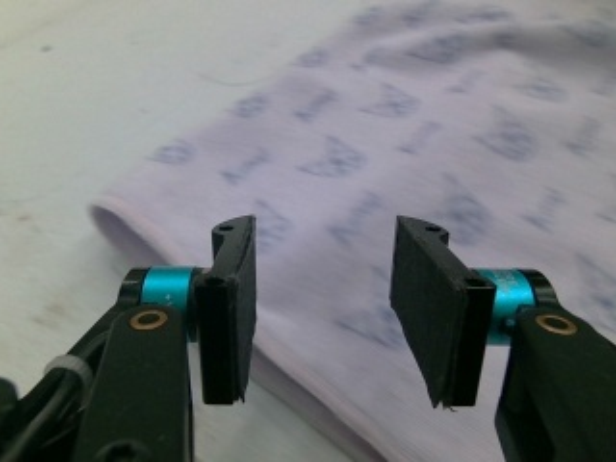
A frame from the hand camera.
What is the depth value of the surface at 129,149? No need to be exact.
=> 21 cm.
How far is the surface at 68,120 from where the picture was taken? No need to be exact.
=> 22 cm.
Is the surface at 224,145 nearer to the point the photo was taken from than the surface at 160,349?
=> No.
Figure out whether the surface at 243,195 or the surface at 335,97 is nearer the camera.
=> The surface at 243,195.
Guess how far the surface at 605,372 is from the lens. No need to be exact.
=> 6 cm.
